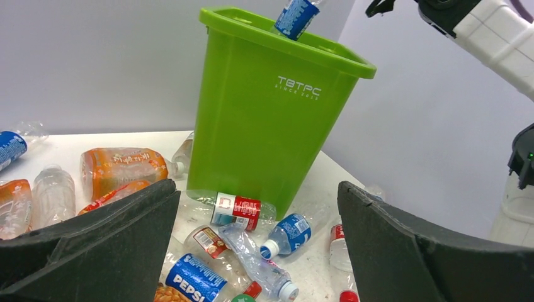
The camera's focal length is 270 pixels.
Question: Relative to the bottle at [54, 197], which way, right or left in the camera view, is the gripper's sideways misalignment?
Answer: right

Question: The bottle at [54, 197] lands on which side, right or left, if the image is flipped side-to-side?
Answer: right

